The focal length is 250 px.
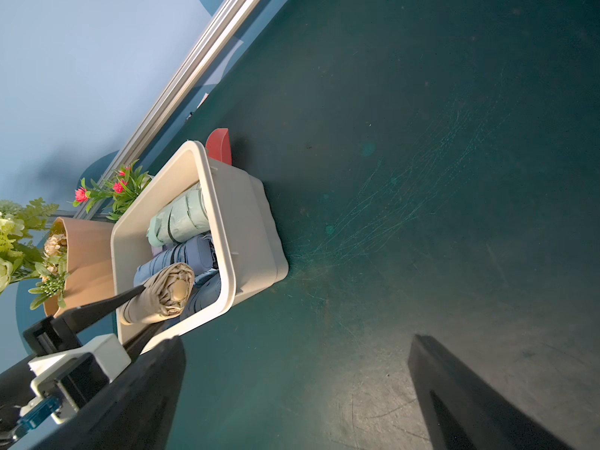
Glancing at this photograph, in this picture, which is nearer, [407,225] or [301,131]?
[407,225]

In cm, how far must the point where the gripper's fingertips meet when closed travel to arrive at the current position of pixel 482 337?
25.6

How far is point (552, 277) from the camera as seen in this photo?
23.8 centimetres

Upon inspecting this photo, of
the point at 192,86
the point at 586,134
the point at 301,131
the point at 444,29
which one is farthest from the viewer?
the point at 192,86

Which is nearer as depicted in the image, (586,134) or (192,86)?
(586,134)

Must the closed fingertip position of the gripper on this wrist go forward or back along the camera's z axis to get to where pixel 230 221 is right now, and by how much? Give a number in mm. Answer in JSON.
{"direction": "forward", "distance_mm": 220}

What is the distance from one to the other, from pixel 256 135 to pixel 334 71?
16.9cm

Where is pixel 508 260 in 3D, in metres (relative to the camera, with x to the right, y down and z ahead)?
(0.204, 0.032, 0.255)

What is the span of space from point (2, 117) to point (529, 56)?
0.820m

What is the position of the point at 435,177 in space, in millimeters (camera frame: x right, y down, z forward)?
(156, -51, 295)

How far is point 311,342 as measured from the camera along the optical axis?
1.218 ft

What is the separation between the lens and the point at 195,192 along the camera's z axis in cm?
35.6

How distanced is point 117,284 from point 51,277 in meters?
0.176

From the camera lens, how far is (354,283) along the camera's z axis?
13.40 inches

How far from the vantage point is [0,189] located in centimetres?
60.3

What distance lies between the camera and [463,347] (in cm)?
27.2

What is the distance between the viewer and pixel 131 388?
70 millimetres

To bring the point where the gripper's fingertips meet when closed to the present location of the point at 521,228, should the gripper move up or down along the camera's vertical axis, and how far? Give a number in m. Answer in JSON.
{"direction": "up", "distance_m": 0.044}

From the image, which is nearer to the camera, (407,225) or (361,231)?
(407,225)

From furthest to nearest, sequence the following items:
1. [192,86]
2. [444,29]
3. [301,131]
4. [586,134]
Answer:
[192,86] → [301,131] → [444,29] → [586,134]

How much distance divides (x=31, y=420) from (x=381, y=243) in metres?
0.352

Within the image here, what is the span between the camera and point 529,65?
25.3 centimetres

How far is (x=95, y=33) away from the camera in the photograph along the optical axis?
381 millimetres

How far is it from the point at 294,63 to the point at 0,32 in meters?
0.434

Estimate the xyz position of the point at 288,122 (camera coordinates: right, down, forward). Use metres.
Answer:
(-0.020, -0.161, 0.419)

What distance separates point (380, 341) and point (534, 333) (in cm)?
14.5

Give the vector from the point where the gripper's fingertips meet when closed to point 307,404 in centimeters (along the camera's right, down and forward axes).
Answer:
(1.2, 19.1, 27.3)
